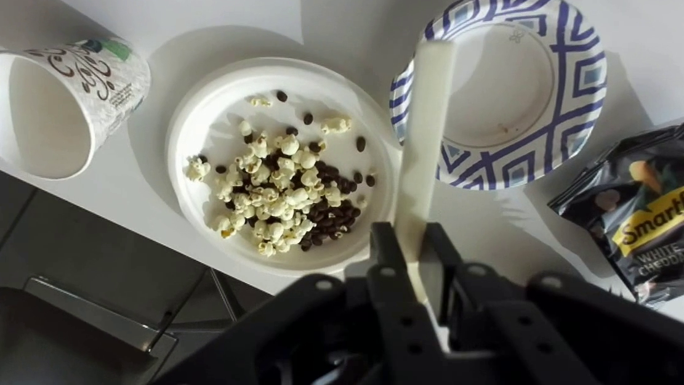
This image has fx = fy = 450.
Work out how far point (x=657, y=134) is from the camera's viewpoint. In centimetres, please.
About 34.6 cm from the camera.

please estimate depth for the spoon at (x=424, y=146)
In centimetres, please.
Looks like 14.5 cm.

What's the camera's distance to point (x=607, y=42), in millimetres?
The depth is 340 mm.

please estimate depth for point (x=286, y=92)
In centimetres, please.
The camera is 38.0 cm from point (x=286, y=92).

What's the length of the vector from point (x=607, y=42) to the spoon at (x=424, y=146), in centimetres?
About 27.4 cm.

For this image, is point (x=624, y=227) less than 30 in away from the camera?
Yes.

